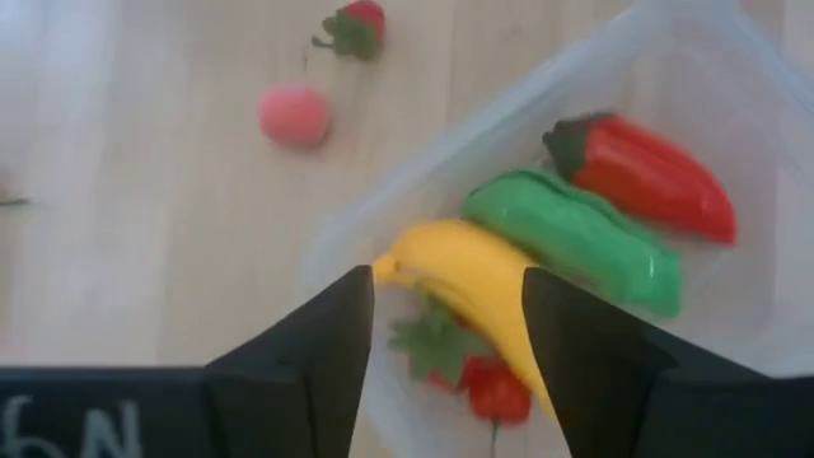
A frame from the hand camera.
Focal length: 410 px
With respect to the gripper, is the banana located on the left or on the right?
Answer: Right.
fingertips to the red pepper under 4.1 centimetres?
Answer: No.
How far should the fingers shift up or down, in the wrist frame, to be in line with the strawberry? No need to be exact. Write numbers in words.
Answer: Four centimetres down.
How far does the banana lie from the point of view of this shot? No need to be exact. Write numbers in words.
Answer: Sixteen centimetres.
